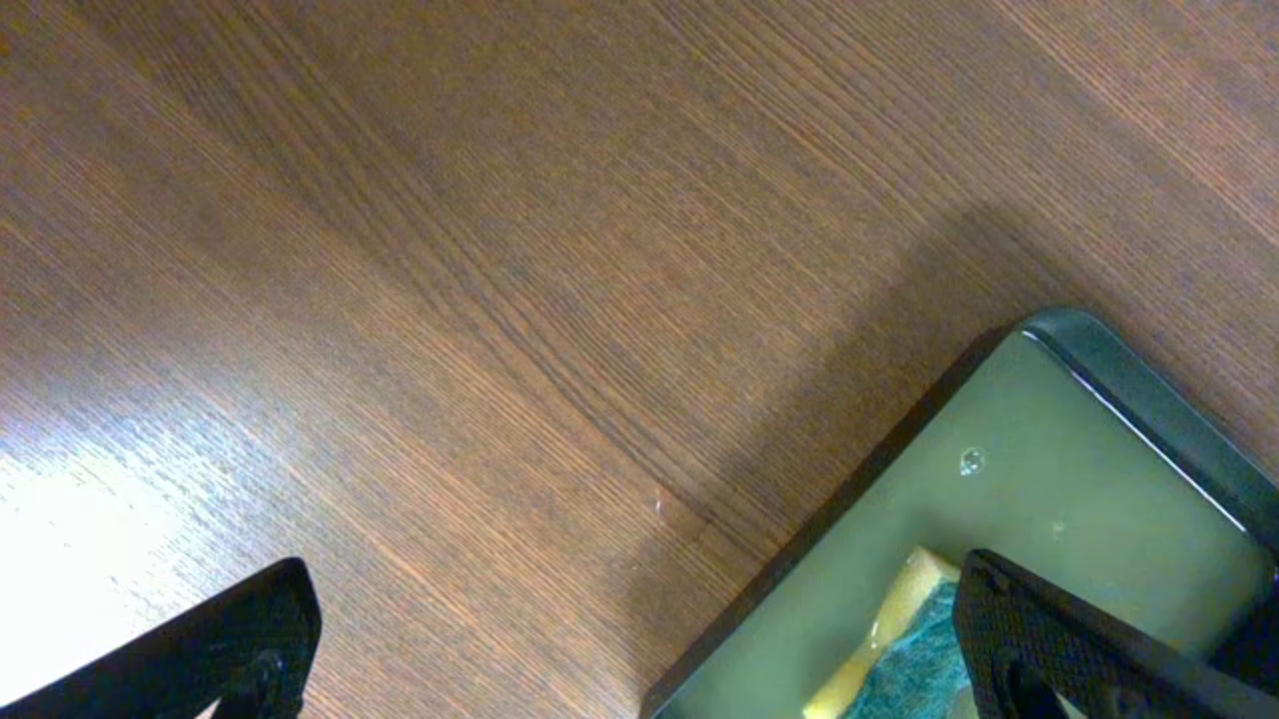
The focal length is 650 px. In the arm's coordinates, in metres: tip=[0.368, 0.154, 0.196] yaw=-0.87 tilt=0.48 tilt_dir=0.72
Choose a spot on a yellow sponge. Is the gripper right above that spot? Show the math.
Yellow sponge: at (926, 570)
Where the gripper would land: (643, 443)
Offset right in the picture ≈ 0.129 m
Offset up in the picture ≈ -0.055 m
Picture right, in the arm's axes = (cos(yaw), sin(yaw)) = (cos(-0.87), sin(-0.87)) = (0.645, -0.764)
Picture up, in the arm's axes = (-sin(yaw), cos(yaw)) = (0.764, 0.645)
Move = offset right * picture right + offset up * picture up = 0.129 * (0.645, -0.764) + (-0.055) * (0.764, 0.645) = (0.041, -0.134) m
New position = tip + move = (0.368, 0.154) + (0.041, -0.134) = (0.409, 0.020) m
Length of the move = sqrt(0.041^2 + (-0.134)^2) = 0.140 m
Lined up (within 0.02 m)? 0.140 >= 0.02, so no
